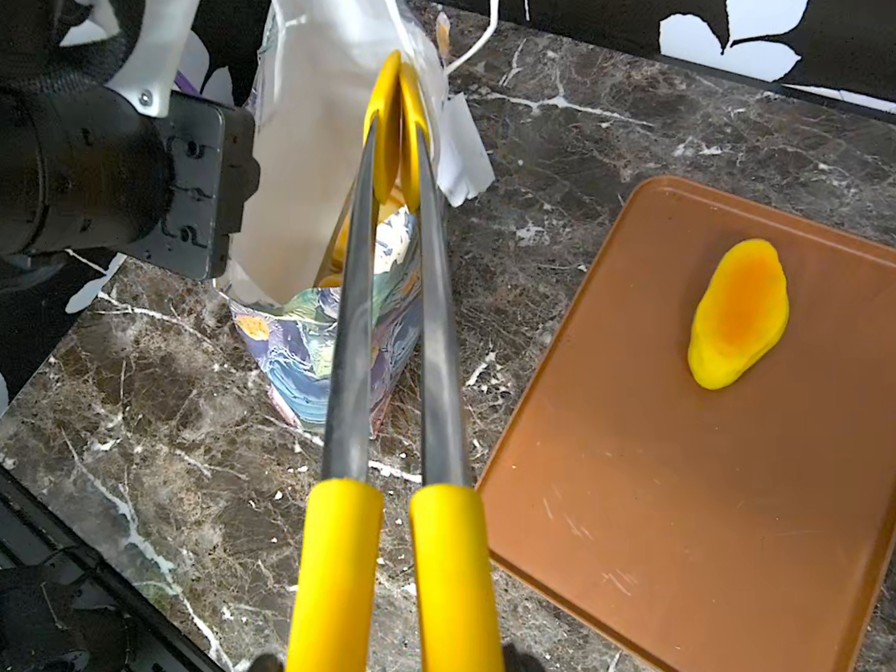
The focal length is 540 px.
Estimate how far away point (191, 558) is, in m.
0.48
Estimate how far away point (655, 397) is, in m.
0.45
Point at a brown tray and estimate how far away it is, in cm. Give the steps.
Location: (697, 515)
Endpoints: (640, 656), (787, 214)
Apparent span = √((787 - 640)² + (656 - 214)²) = 466 px
Real span ≈ 37.9 cm
Depth = focal length · real span / apparent span = 540 · 37.9 / 466 = 43.9 cm
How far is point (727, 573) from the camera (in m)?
0.40
